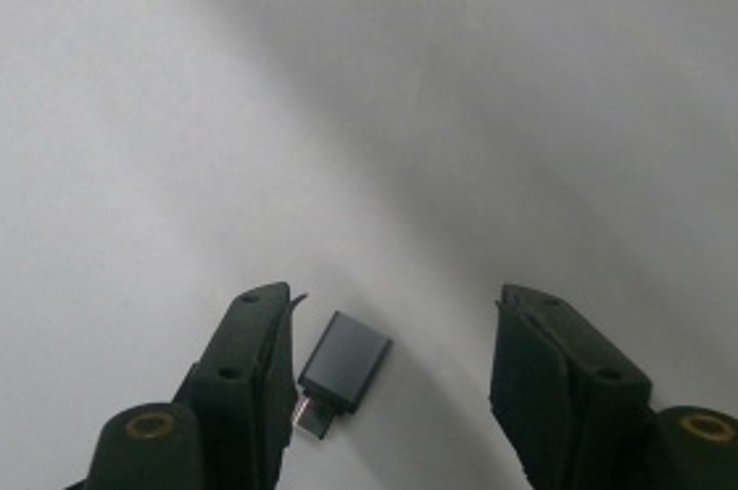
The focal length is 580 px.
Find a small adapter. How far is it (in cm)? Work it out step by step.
Location: (349, 354)
Edges: (307, 429), (366, 324)
Size in pixels = √((366 − 307)² + (429 − 324)²) = 120 px
True size ≈ 2.7 cm
Distance = focal length × true size / size in pixels = 580 × 2.7 / 120 = 13.1 cm
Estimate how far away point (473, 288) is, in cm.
13.3
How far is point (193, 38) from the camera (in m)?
0.15
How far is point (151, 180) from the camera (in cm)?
14.6
